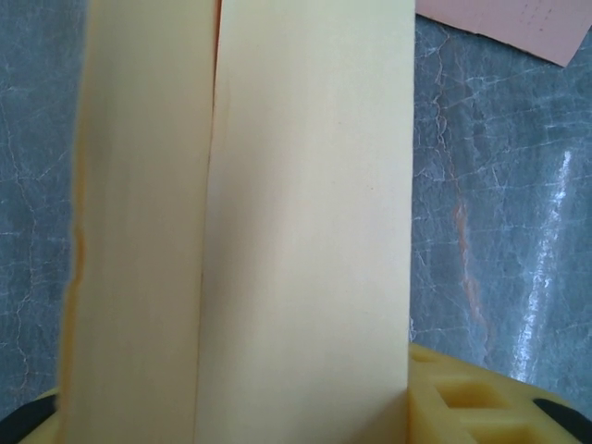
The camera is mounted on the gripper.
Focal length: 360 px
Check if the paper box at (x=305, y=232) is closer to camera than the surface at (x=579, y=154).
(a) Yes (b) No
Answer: a
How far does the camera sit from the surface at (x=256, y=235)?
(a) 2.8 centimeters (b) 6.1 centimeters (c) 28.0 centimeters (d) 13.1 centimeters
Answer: b
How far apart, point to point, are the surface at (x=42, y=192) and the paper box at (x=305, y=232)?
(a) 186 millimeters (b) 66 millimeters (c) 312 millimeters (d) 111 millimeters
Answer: a
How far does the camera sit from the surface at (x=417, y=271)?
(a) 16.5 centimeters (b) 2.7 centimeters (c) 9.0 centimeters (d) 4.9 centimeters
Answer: a
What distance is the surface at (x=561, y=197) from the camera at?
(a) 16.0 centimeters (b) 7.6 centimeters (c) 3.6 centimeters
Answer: a
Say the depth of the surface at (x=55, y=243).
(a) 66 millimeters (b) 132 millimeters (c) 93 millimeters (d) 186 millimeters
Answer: d
